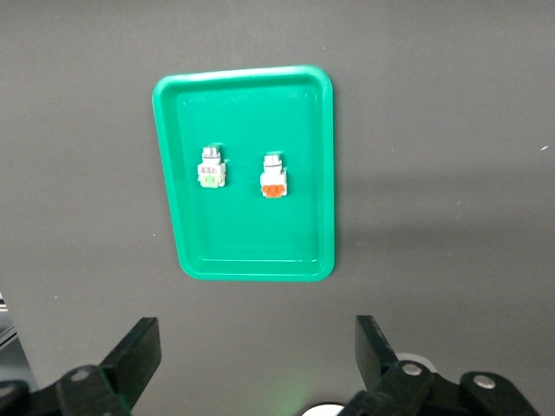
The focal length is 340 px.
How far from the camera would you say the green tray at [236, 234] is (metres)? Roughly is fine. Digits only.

0.58

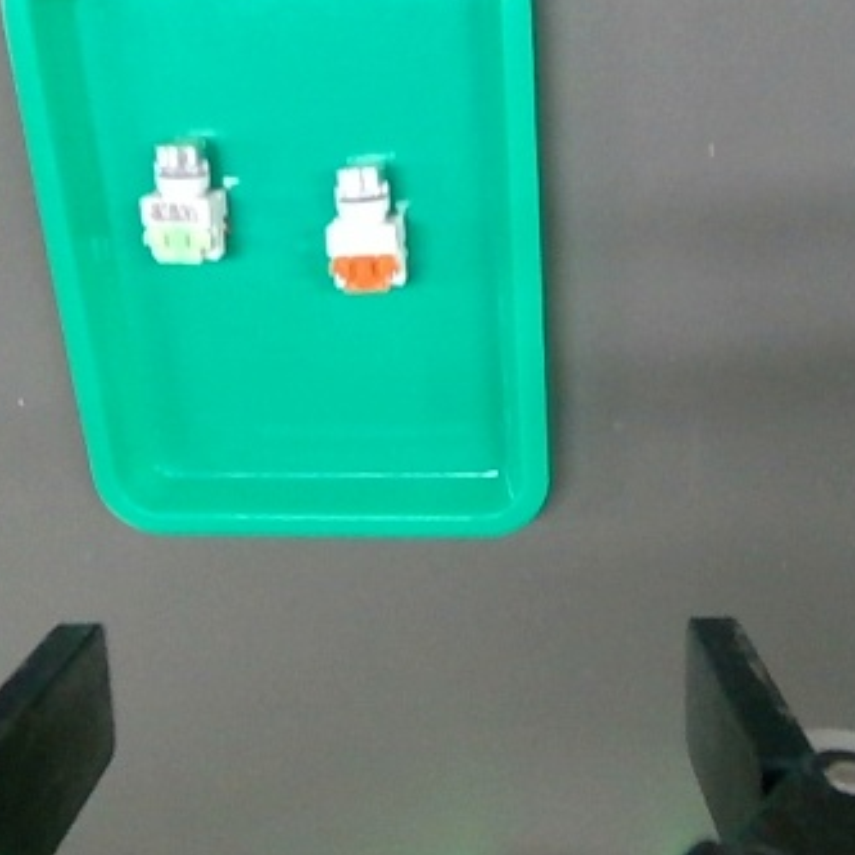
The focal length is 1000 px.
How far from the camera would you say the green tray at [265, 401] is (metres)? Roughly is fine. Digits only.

0.58

